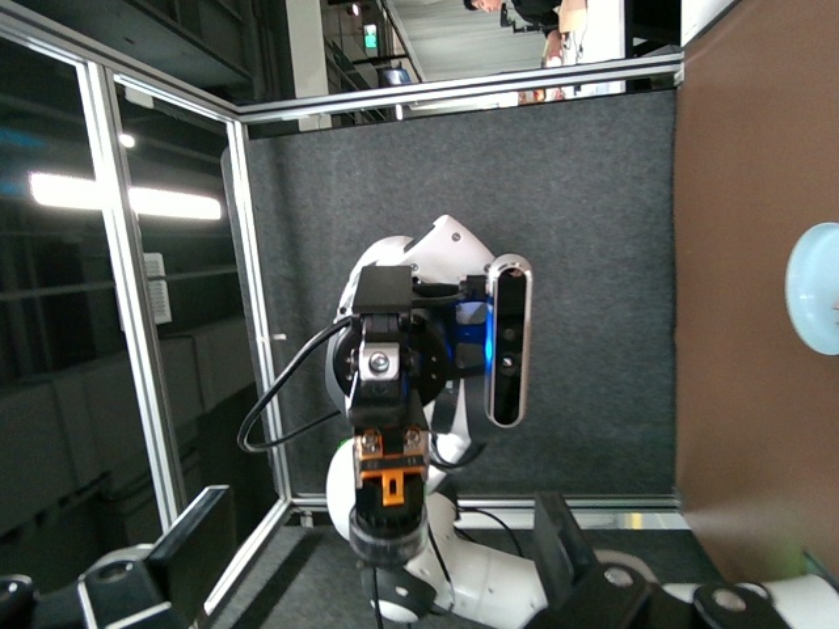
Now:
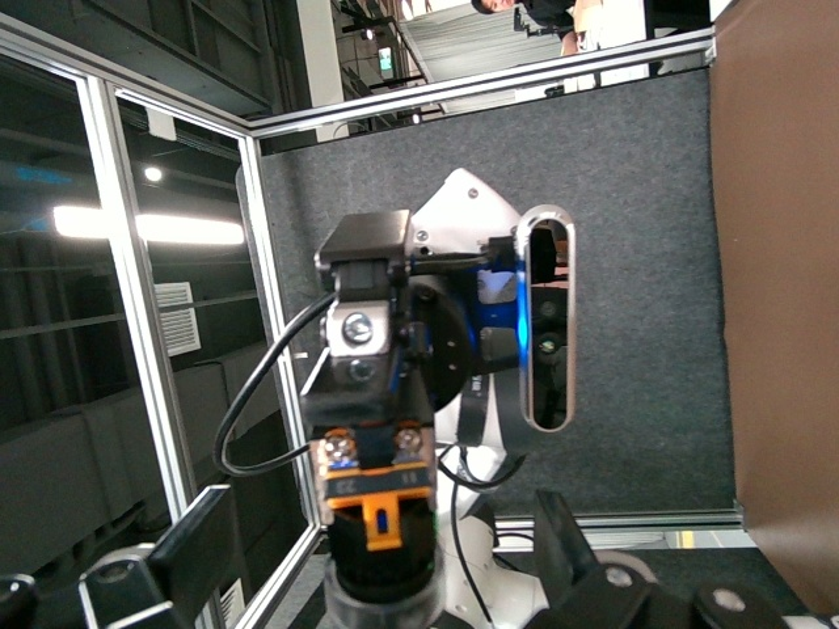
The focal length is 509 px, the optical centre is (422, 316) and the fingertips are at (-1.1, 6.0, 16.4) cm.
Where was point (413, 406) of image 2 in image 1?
[415, 416]
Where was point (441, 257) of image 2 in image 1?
[429, 292]
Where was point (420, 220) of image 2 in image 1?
[413, 257]
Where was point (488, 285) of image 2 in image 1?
[463, 308]
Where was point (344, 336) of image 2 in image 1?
[370, 367]
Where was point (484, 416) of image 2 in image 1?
[454, 409]
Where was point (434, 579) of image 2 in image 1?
[420, 526]
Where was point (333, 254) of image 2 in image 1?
[362, 308]
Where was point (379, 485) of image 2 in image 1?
[393, 465]
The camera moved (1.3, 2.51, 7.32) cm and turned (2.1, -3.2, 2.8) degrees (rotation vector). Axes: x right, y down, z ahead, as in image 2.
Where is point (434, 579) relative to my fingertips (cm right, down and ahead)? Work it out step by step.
Match in image 1: (420, 526)
Lens distortion: small
Without the rotation = (420, 526) rotated by (-2.1, 3.2, -2.8) degrees = (460, 548)
Disparity in y = 548 - 579 = -31 px
Pixels from centre = 548 - 316 = 232 px
Depth = (focal length × move down - pixels from centre × move ahead) / disparity = (509 × 2.51 - 232 × 7.32) / (-31) = (1277.59 - 1698.24) / (-31) = -420.65 / (-31) = 13.6 cm
Right of the camera = (x - centre x) × depth / focal length = (434 - 422) × 13.6 / 509 = 0.3 cm
Down from the camera = (y - centre y) × depth / focal length = (579 - 316) × 13.6 / 509 = 7.0 cm
Offset = (right, down, depth) - fingertips = (0.3, 7.0, 13.6) - (-1.1, 6.0, 16.4) = (1.4, 1.0, -2.8) cm
Would the fingertips close on that exact spot? maybe
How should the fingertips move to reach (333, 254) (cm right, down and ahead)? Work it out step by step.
Match in image 1: (362, 308)
Lens distortion: small
Without the rotation = (362, 308) rotated by (-2.1, 3.2, -2.8) degrees = (391, 329)
Disparity in y = 329 - 254 = 75 px
Pixels from centre = 329 - 316 = 13 px
Depth = (focal length × move down - pixels from centre × move ahead) / disparity = (509 × 2.51 - 13 × 7.32) / 75 = (1277.59 - 95.16) / 75 = 1182.43 / 75 = 15.8 cm
Right of the camera = (x - centre x) × depth / focal length = (333 - 422) × 15.8 / 509 = -2.8 cm
Down from the camera = (y - centre y) × depth / focal length = (254 - 316) × 15.8 / 509 = -1.9 cm
Offset = (right, down, depth) - fingertips = (-2.8, -1.9, 15.8) - (-1.1, 6.0, 16.4) = (-1.7, -7.9, -0.6) cm
Would the fingertips close on that exact spot? no
